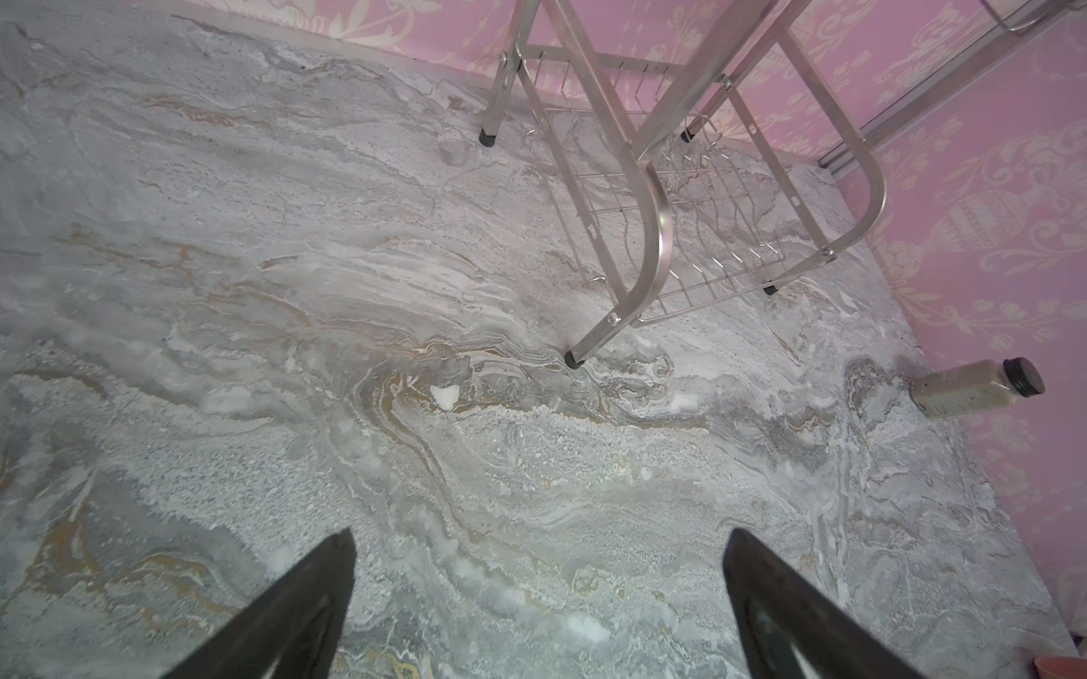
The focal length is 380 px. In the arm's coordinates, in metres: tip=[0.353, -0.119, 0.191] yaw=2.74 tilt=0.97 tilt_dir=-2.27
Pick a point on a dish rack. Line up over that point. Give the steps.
Dish rack: at (647, 235)
Where the gripper would land: (426, 537)
Error right in the picture ≈ 0.088 m
Error up in the picture ≈ 0.148 m
Picture right, in the arm's axes = (cos(yaw), sin(yaw)) = (cos(2.74), sin(2.74)) = (-0.920, 0.391)
Picture up, in the arm's axes = (-sin(yaw), cos(yaw)) = (-0.391, -0.920)
Move = error right × picture right + error up × picture up = 0.088 × (-0.920, 0.391) + 0.148 × (-0.391, -0.920) = (-0.139, -0.102) m
Target = tip + move = (0.353, -0.119) + (-0.139, -0.102) = (0.214, -0.221) m
Distance to move = √((-0.139)² + (-0.102)²) = 0.172 m
Lined up before the move (within 0.02 m)? 0.172 ≥ 0.02, so no
